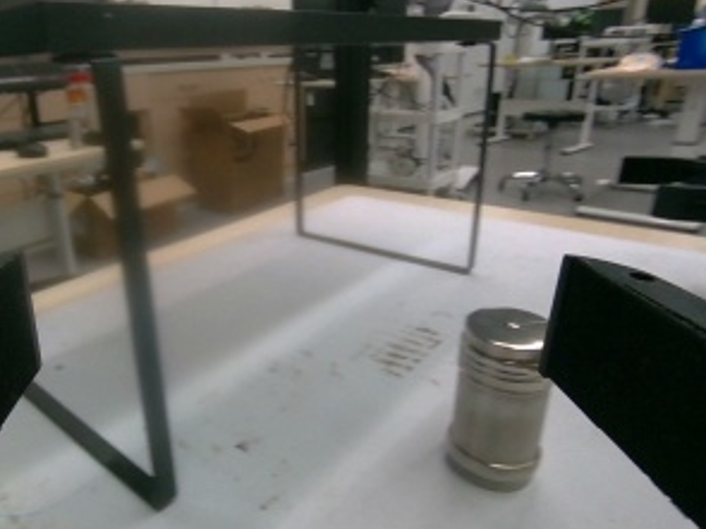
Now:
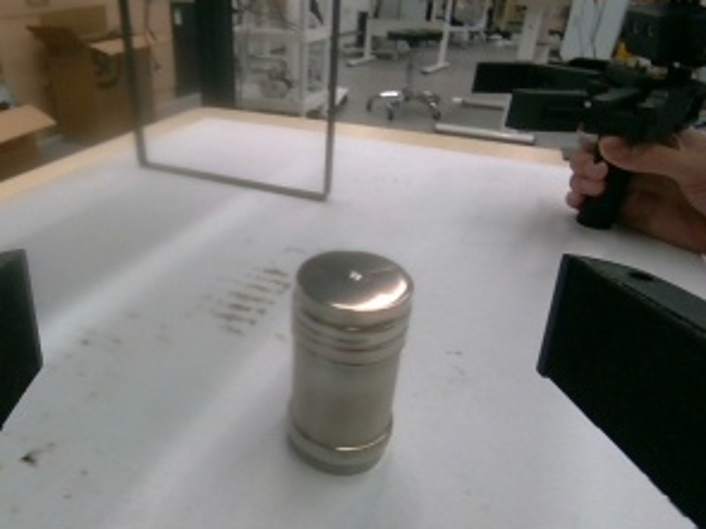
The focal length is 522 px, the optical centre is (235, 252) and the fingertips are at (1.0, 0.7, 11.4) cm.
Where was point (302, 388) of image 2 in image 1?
[464, 412]
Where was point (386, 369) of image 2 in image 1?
[538, 401]
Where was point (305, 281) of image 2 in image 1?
[471, 325]
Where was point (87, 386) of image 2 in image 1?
[278, 402]
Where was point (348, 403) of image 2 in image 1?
[504, 425]
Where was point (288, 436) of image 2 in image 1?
[447, 455]
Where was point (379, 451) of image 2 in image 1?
[528, 475]
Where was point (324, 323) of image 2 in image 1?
[488, 357]
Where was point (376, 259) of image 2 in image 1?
[531, 315]
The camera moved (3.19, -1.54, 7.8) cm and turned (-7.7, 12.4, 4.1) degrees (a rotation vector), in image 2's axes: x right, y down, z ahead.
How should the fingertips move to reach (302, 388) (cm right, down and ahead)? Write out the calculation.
Same point in image 1: (464, 412)
Lens distortion: small
With the camera's turn undone = (464, 412) rotated by (7.7, -12.4, -4.1) degrees = (342, 319)
Parallax in y = 319 - 388 = -69 px
Pixels from centre = 319 - 252 = 67 px
Depth = (focal length · move down - pixels from centre · move ahead) / parallax = (522 · (-1.54) - 67 · 7.8) / (-69) = (-803.88 - 522.6) / (-69) = -1326.48 / (-69) = 19.2 cm
Right of the camera = (x - centre x) · depth / focal length = (302 - 235) · 19.2 / 522 = 2.5 cm
Down from the camera = (y - centre y) · depth / focal length = (388 - 252) · 19.2 / 522 = 5.0 cm
From the fingertips = (right, down, depth) - fingertips = (2.5, 5.0, 19.2) - (1.0, 0.7, 11.4) = (1.5, 4.3, 7.8) cm
If I closed now, would that point be between the fingertips? no
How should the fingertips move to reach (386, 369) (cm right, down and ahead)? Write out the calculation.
Same point in image 1: (538, 401)
Lens distortion: small
With the camera's turn undone = (538, 401) rotated by (7.7, -12.4, -4.1) degrees = (403, 302)
Parallax in y = 302 - 369 = -67 px
Pixels from centre = 302 - 252 = 50 px
Depth = (focal length · move down - pixels from centre · move ahead) / parallax = (522 · (-1.54) - 50 · 7.8) / (-67) = (-803.88 - 390) / (-67) = -1193.88 / (-67) = 17.8 cm
Right of the camera = (x - centre x) · depth / focal length = (386 - 235) · 17.8 / 522 = 5.1 cm
Down from the camera = (y - centre y) · depth / focal length = (369 - 252) · 17.8 / 522 = 4.0 cm
From the fingertips = (right, down, depth) - fingertips = (5.1, 4.0, 17.8) - (1.0, 0.7, 11.4) = (4.1, 3.3, 6.4) cm
If I closed now, would that point be between the fingertips? no
